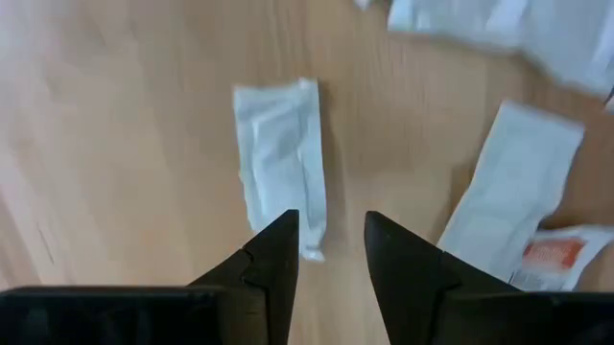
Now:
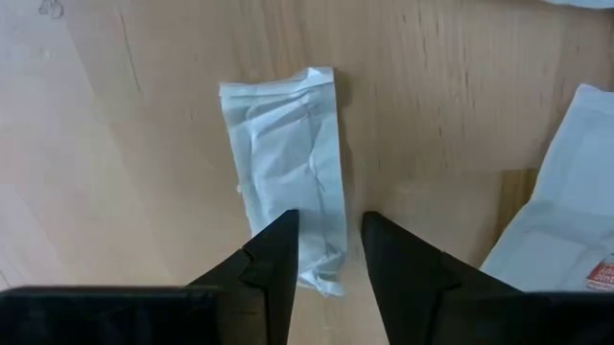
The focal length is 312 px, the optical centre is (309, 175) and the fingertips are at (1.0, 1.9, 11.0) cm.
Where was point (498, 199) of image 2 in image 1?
[449, 189]
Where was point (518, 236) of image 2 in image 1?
[464, 217]
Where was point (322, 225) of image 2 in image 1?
[306, 205]
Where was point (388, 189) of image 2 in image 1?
[364, 177]
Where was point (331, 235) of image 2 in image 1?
[314, 212]
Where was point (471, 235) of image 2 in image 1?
[430, 217]
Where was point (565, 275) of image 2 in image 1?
[502, 250]
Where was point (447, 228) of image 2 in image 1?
[411, 211]
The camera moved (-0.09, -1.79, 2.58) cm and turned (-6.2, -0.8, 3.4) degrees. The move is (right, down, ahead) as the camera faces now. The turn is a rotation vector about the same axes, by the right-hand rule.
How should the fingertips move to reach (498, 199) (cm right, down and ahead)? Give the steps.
Match in image 1: (449, 189)
Lens distortion: small
Without the rotation = (449, 189) rotated by (6.2, 0.8, -3.4) degrees = (454, 147)
Shift in y = 147 − 199 = -52 px
Pixels from centre = 147 − 175 = -28 px
Depth = (focal length × move down − pixels from centre × move ahead) ÷ shift = (312 × (-1.79) − (-28) × 2.58) ÷ (-52) = (-558.48 − (-72.24)) ÷ (-52) = -486.24 ÷ (-52) = 9.4 cm
Right of the camera = (x − centre x) × depth ÷ focal length = (498 − 309) × 9.4 ÷ 312 = 5.7 cm
Down from the camera = (y − centre y) × depth ÷ focal length = (199 − 175) × 9.4 ÷ 312 = 0.7 cm
Offset = (right, down, depth) − fingertips = (5.7, 0.7, 9.4) − (1.0, 1.9, 11.0) = (4.7, -1.2, -1.6) cm
Between the fingers? maybe
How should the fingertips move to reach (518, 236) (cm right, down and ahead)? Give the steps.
Match in image 1: (464, 217)
Lens distortion: small
Without the rotation = (464, 217) rotated by (6.2, 0.8, -3.4) degrees = (470, 174)
Shift in y = 174 − 236 = -62 px
Pixels from centre = 174 − 175 = -1 px
Depth = (focal length × move down − pixels from centre × move ahead) ÷ shift = (312 × (-1.79) − (-1) × 2.58) ÷ (-62) = (-558.48 − (-2.58)) ÷ (-62) = -555.9 ÷ (-62) = 9.0 cm
Right of the camera = (x − centre x) × depth ÷ focal length = (518 − 309) × 9.0 ÷ 312 = 6.0 cm
Down from the camera = (y − centre y) × depth ÷ focal length = (236 − 175) × 9.0 ÷ 312 = 1.8 cm
Offset = (right, down, depth) − fingertips = (6.0, 1.8, 9.0) − (1.0, 1.9, 11.0) = (5.0, -0.1, -2.0) cm
Between the fingers? no
